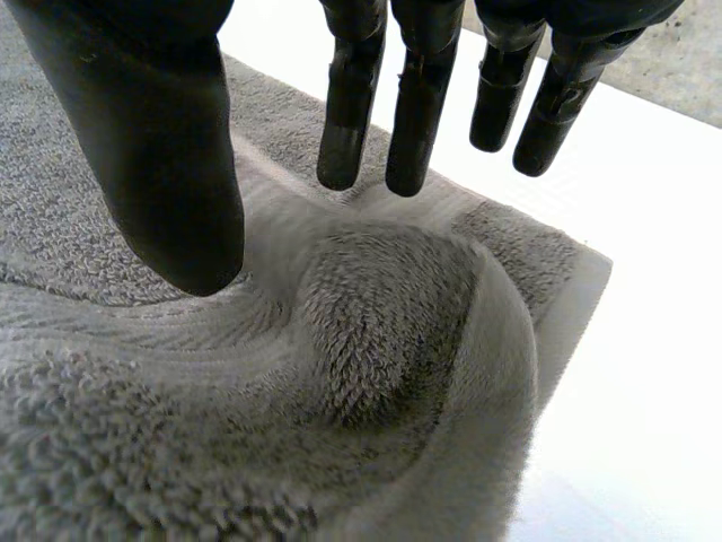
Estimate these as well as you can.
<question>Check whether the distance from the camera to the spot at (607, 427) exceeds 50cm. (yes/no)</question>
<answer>no</answer>
